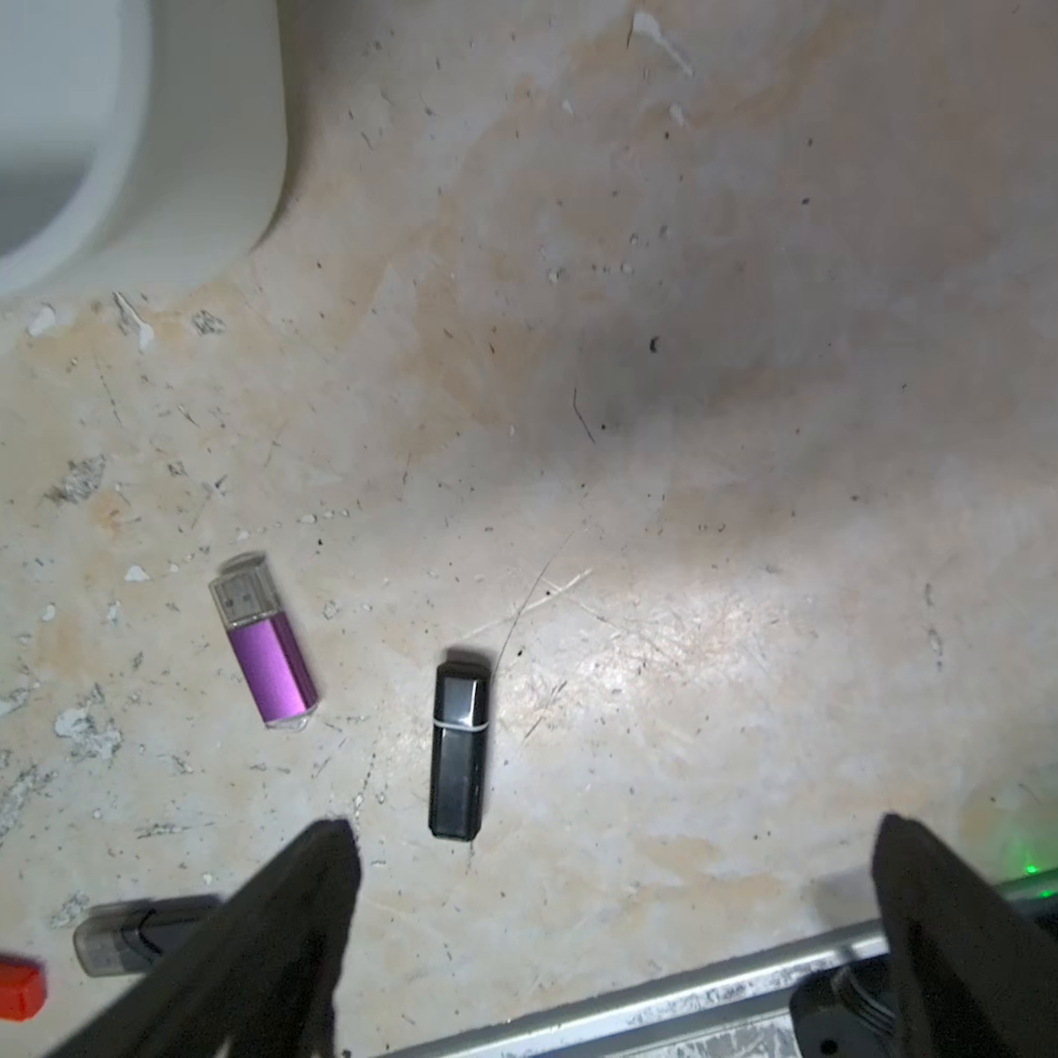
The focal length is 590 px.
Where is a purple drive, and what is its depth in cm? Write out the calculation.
Pixel: (251, 611)
Edges: (232, 560), (295, 723)
Size in the image = sqrt((295 - 232)^2 + (723 - 560)^2) = 175 px
True size ≈ 5.3 cm
Depth = focal length * true size / size in the image = 590 * 5.3 / 175 = 17.9 cm
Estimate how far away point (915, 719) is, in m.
0.19
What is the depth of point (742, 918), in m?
0.20
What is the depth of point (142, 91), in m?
0.10
